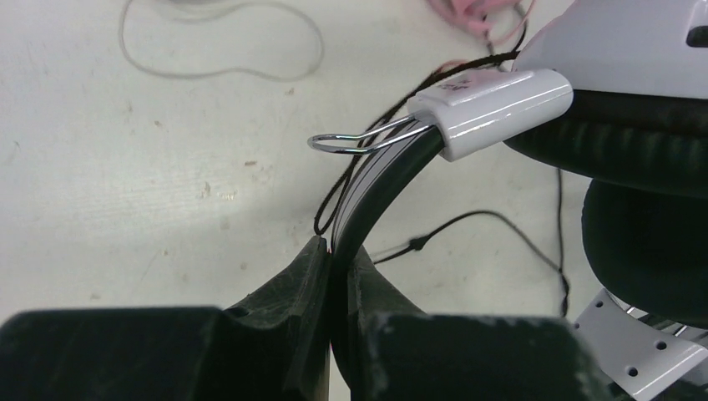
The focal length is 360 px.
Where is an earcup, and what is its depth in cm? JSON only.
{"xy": [628, 139], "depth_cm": 9.1}
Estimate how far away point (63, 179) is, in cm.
33.1
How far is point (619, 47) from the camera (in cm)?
9.0
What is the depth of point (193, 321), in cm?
3.4
